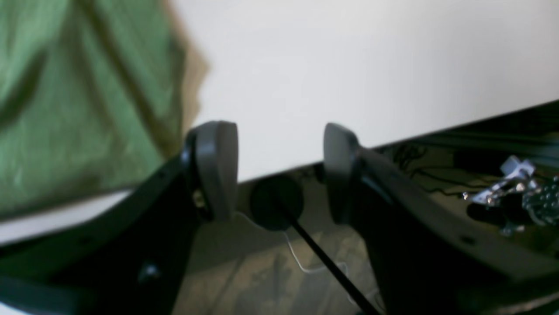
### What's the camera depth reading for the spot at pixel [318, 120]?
168 mm

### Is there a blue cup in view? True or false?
false

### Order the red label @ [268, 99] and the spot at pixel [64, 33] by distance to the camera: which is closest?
not in the image

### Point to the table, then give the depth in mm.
[371, 65], 175 mm

